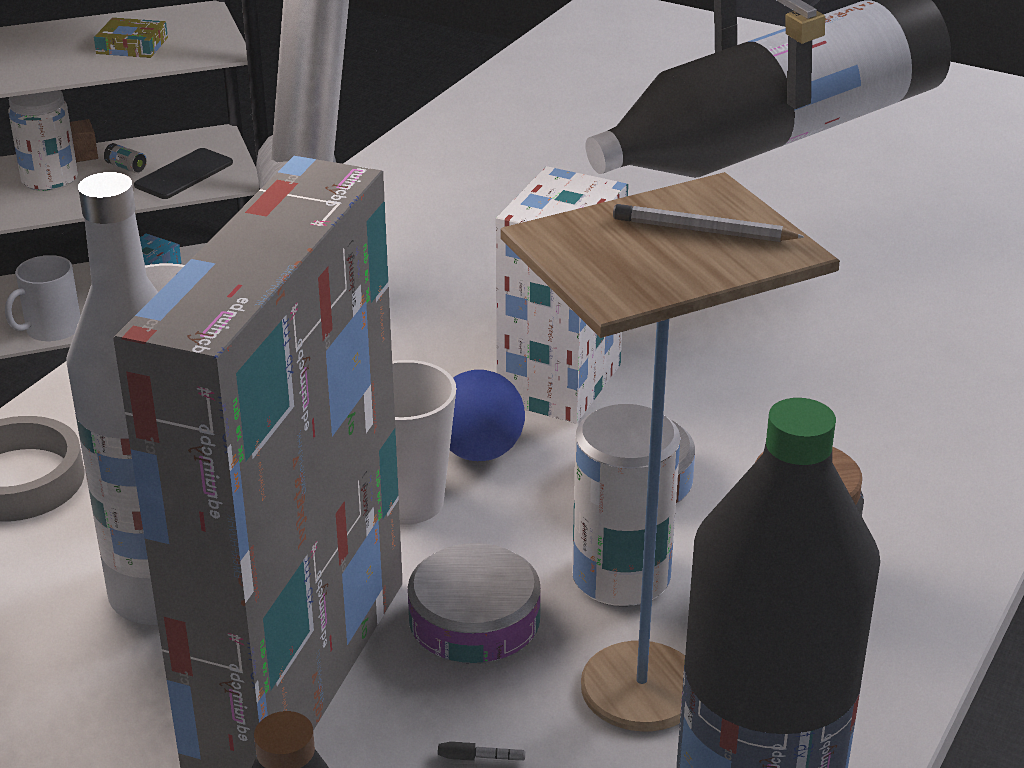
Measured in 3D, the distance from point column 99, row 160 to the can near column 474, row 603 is 1.84 meters.
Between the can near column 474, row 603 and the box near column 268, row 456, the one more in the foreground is the box.
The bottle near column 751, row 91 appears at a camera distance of 1.33 meters.
